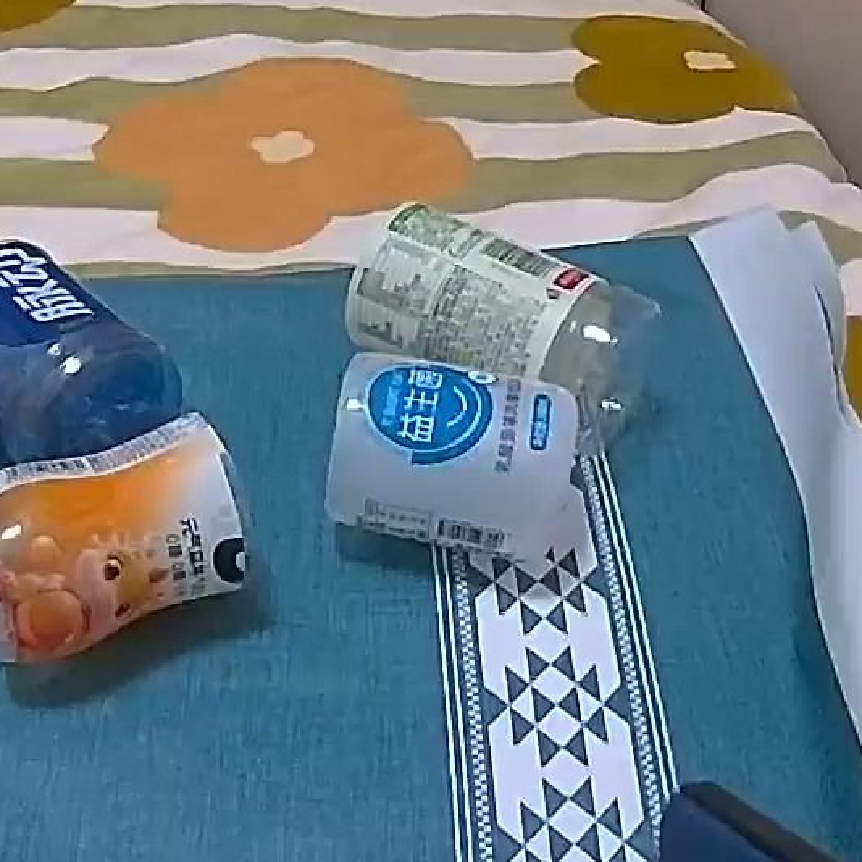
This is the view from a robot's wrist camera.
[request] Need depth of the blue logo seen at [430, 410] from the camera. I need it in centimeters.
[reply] 37.5 centimeters
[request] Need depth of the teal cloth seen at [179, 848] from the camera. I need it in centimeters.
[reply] 33.9 centimeters
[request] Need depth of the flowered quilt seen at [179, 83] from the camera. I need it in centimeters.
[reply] 99.5 centimeters
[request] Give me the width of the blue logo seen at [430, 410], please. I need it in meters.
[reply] 0.039 meters
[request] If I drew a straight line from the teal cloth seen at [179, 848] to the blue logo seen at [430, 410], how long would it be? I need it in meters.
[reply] 0.154 meters
